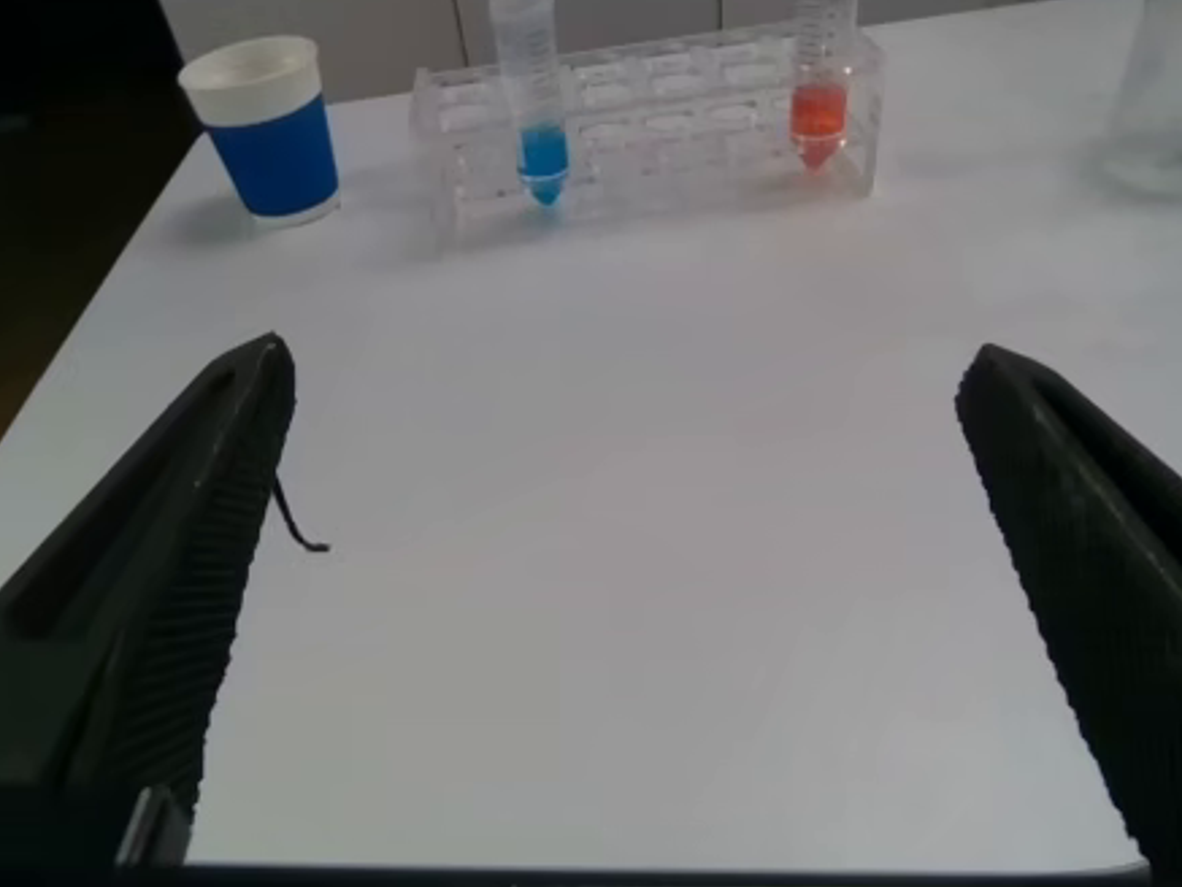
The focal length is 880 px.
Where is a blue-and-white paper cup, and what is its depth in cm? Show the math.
Location: (250, 82)
Edges: (243, 41), (275, 225)
Span in pixels = sqrt((275 - 243)^2 + (225 - 41)^2) = 187 px
Actual span ≈ 10.7 cm
Distance from the camera = focal length * actual span / span in pixels = 880 * 10.7 / 187 = 50.4 cm
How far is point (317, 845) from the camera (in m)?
0.247
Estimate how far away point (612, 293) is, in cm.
42.8
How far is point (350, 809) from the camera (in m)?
0.254
